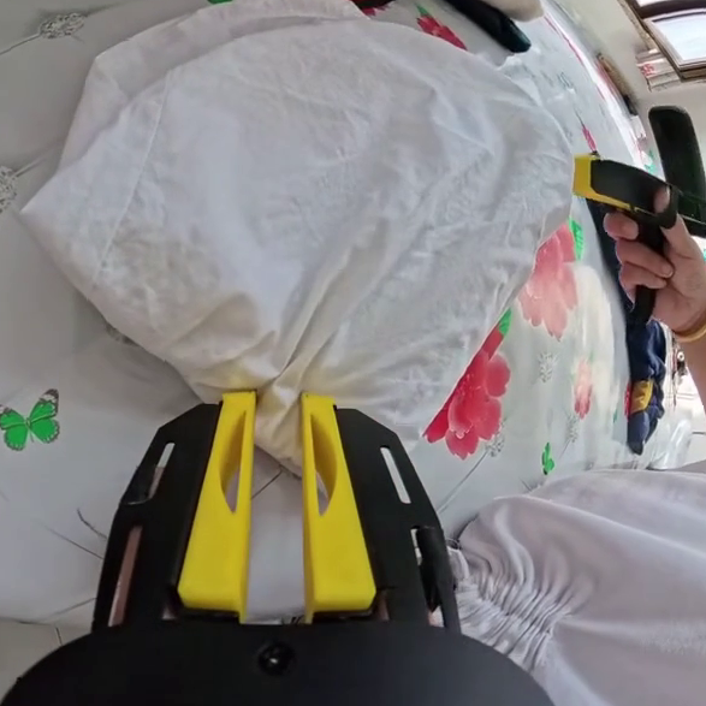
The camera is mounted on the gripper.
- farther item, the spot at pixel 557,245 vs the spot at pixel 22,359: the spot at pixel 557,245
- the spot at pixel 574,307 to the spot at pixel 22,359 dist: 74 cm
- more distant: the spot at pixel 476,431 or the spot at pixel 563,273: the spot at pixel 563,273
